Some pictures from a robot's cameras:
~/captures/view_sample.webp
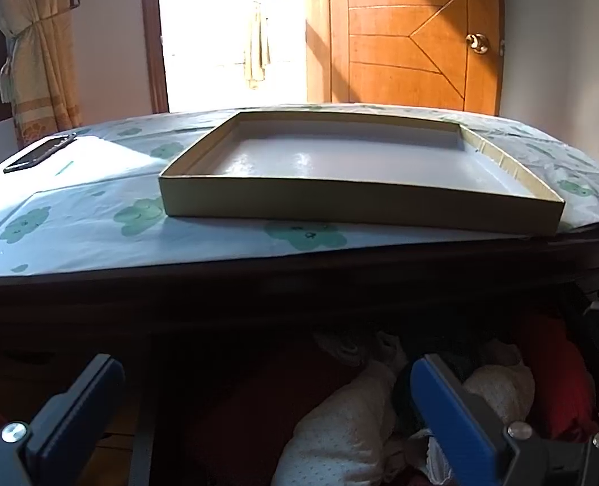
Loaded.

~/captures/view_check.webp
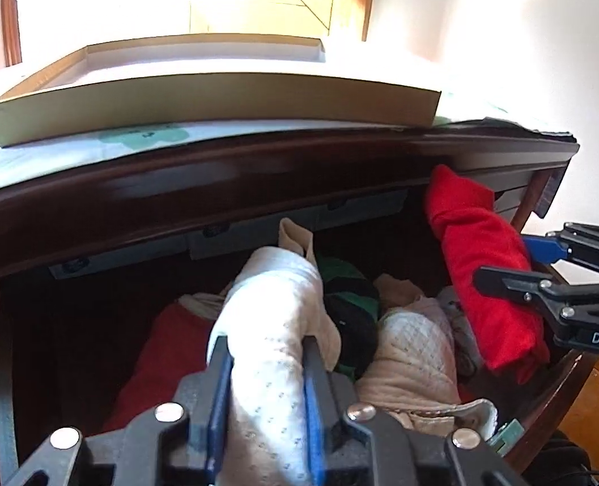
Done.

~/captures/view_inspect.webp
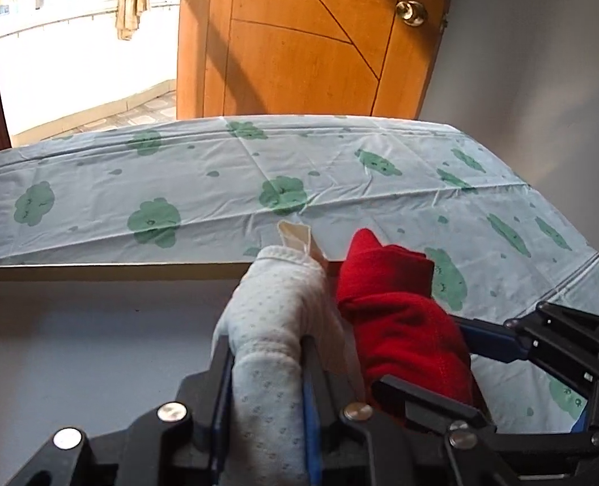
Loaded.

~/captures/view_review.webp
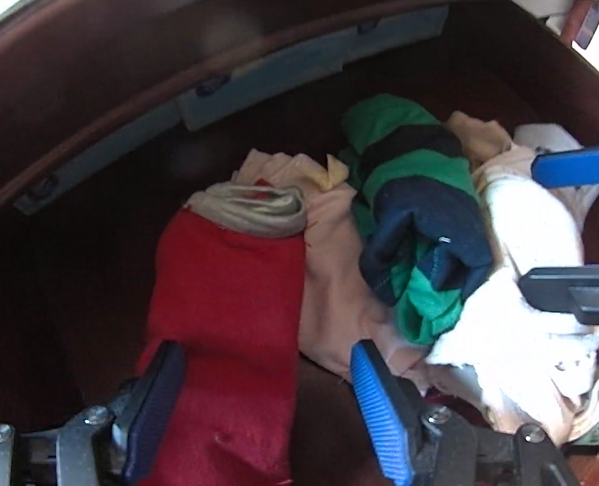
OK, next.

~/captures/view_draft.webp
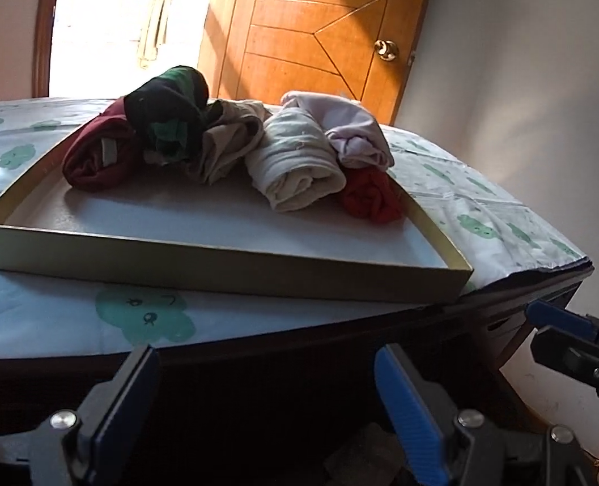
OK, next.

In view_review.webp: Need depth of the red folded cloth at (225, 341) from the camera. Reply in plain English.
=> The red folded cloth at (225, 341) sits 106 mm from the camera.
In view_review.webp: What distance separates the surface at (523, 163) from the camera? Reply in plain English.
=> The camera sees the surface at (523, 163) at a depth of 120 mm.
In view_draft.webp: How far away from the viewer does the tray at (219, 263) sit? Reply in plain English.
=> In camera coordinates, the tray at (219, 263) has a depth of 164 mm.
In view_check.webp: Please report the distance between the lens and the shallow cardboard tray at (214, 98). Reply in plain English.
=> From where the picture was taken, the shallow cardboard tray at (214, 98) is about 175 mm away.
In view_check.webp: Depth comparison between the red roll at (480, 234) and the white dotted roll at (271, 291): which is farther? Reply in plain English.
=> Ranking the red roll at (480, 234) and the white dotted roll at (271, 291) by depth, the farther comes out as the red roll.
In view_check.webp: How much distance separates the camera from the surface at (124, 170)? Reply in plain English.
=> From the look of it, the surface at (124, 170) is 138 mm from the camera.
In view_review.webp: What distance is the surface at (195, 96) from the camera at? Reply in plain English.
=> The camera depth at the surface at (195, 96) is 162 mm.
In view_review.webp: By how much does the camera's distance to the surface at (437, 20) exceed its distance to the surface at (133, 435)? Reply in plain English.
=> Along the optical axis, the surface at (437, 20) is offset behind the surface at (133, 435) by 146 mm.
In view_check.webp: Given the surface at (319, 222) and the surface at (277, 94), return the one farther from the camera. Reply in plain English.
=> From the camera's viewpoint, the farther of the surface at (319, 222) and the surface at (277, 94) is the surface at (319, 222).
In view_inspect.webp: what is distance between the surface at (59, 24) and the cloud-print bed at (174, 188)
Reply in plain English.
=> The cloud-print bed at (174, 188) lies at a distance from the surface at (59, 24) of about 2415 mm.
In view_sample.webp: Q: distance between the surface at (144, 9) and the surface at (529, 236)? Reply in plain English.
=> Taking depth into account, the surface at (144, 9) and the surface at (529, 236) are 1236 mm apart.
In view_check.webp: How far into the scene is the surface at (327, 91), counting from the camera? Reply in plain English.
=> The z-distance from the camera to the surface at (327, 91) is 190 mm.
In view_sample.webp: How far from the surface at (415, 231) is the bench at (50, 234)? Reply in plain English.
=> Measured point to point, the bench at (50, 234) and the surface at (415, 231) are 262 mm apart.
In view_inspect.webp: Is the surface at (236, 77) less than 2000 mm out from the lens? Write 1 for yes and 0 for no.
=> 1
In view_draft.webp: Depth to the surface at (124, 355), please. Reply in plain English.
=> The depth of the surface at (124, 355) is 128 mm.
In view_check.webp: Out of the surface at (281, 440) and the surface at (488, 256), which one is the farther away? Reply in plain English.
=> Between the surface at (281, 440) and the surface at (488, 256), the greater distance from the camera belongs to the surface at (488, 256).
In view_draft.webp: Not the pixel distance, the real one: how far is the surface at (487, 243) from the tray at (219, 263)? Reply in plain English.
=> The surface at (487, 243) and the tray at (219, 263) sit about 286 mm from each other.
